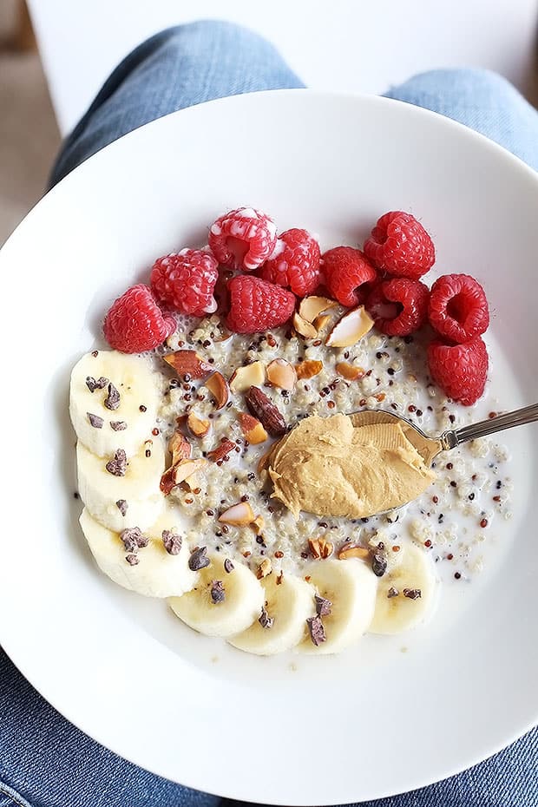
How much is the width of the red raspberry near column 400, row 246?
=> 2.1 cm
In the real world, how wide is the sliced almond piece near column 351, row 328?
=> 0.9 cm
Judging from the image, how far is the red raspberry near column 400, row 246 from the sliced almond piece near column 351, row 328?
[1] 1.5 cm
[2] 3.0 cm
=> 2
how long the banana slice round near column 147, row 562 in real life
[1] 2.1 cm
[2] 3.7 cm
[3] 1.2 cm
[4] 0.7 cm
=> 2
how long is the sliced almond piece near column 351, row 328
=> 1.6 cm
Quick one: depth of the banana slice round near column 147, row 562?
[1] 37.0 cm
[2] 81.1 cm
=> 1
